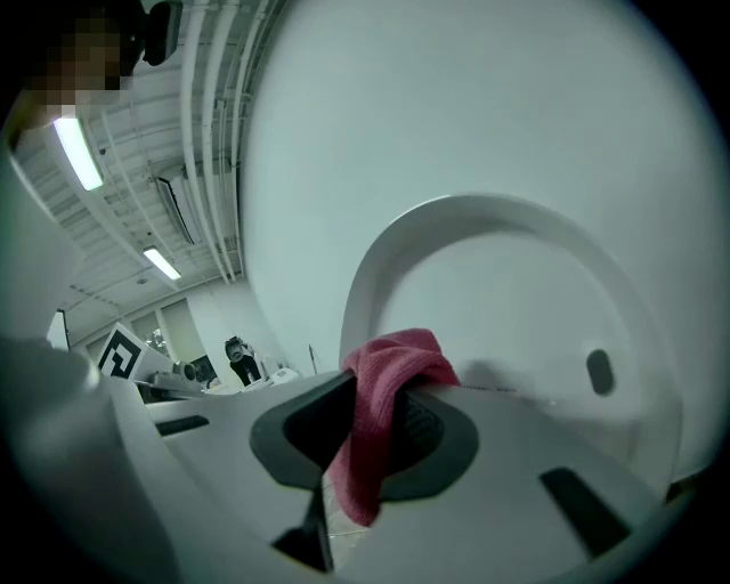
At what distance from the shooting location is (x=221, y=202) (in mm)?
1494

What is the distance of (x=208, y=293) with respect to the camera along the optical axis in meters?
3.077

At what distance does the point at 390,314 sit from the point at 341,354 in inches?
4.01

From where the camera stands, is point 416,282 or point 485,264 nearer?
point 485,264

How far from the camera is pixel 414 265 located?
19.8 centimetres

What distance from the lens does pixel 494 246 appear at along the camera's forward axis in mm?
131

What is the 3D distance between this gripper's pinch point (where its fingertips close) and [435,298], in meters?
0.121

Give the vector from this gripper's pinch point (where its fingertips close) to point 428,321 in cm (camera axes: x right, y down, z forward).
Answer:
(8.0, -1.5, 8.6)

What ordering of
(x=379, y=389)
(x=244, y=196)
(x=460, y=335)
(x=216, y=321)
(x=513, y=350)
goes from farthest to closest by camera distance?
(x=216, y=321) → (x=244, y=196) → (x=460, y=335) → (x=513, y=350) → (x=379, y=389)

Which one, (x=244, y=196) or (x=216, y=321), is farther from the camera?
(x=216, y=321)

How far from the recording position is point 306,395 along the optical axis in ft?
0.225

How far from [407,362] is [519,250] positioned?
132 millimetres

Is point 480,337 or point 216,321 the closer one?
point 480,337

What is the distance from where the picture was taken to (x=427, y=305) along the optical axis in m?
0.192

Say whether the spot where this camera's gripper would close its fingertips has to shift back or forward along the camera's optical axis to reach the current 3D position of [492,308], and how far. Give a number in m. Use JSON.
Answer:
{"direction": "forward", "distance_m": 0.031}

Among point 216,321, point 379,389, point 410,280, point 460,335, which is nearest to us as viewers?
point 379,389

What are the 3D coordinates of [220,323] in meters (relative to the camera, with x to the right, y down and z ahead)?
(-3.166, 0.760, 3.065)

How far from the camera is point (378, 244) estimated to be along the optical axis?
19.6 centimetres

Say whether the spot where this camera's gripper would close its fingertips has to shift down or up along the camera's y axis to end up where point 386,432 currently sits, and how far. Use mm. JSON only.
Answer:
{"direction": "down", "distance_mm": 28}

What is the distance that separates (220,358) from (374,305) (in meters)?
4.294

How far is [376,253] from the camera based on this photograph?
0.682 feet

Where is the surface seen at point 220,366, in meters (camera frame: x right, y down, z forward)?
(-3.054, 1.646, 2.801)

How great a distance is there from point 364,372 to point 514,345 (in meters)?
0.140

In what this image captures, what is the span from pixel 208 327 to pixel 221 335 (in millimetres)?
378

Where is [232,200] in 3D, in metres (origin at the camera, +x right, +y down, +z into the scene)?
(-1.534, -1.014, 1.552)

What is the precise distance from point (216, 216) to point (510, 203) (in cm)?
248.8

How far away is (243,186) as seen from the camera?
122.5 cm
